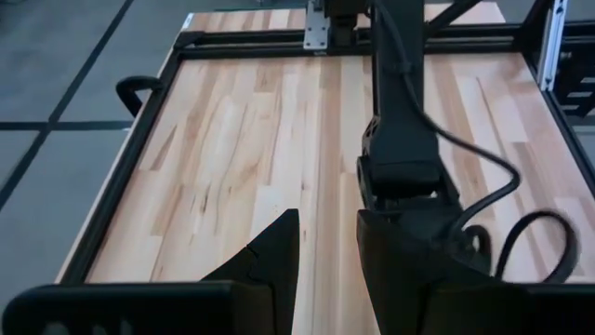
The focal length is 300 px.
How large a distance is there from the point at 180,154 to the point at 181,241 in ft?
0.54

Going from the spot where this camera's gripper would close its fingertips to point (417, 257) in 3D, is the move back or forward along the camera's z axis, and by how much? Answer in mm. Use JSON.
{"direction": "back", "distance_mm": 40}

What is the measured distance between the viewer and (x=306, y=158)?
0.51 meters

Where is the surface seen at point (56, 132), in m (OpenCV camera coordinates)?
(-1.446, -0.223, 1.761)

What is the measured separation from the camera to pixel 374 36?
26.6cm

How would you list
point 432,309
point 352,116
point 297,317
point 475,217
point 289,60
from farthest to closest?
1. point 289,60
2. point 352,116
3. point 475,217
4. point 297,317
5. point 432,309

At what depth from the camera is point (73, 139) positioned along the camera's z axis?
1722 mm

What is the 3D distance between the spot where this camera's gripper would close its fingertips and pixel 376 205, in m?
0.17

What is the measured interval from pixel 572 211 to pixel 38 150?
2277mm

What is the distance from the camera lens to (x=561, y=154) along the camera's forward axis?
1.545 ft

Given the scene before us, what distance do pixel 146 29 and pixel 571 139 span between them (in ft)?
8.51

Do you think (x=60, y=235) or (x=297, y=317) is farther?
(x=60, y=235)

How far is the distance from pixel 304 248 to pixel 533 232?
31.6 cm

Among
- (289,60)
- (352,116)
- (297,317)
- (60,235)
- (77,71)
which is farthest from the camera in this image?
(77,71)

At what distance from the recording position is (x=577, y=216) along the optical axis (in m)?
0.41

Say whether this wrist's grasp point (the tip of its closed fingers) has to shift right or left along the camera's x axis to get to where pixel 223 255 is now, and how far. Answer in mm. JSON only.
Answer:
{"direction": "left", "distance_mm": 120}

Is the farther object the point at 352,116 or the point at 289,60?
the point at 289,60

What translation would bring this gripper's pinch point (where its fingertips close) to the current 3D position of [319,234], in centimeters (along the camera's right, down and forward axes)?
(1.7, 7.4, 32.4)

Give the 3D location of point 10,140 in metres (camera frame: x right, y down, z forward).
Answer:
(-1.708, -0.173, 1.756)

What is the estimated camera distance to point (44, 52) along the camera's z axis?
87.10 inches

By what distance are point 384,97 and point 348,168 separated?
231 mm

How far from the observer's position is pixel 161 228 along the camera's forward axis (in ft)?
1.50

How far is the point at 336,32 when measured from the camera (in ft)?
2.02

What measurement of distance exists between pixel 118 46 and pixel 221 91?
6.846 feet

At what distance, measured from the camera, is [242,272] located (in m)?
0.06

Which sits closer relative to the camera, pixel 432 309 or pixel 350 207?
pixel 432 309

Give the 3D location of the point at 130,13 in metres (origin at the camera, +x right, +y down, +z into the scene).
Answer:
(-1.369, -1.262, 2.398)
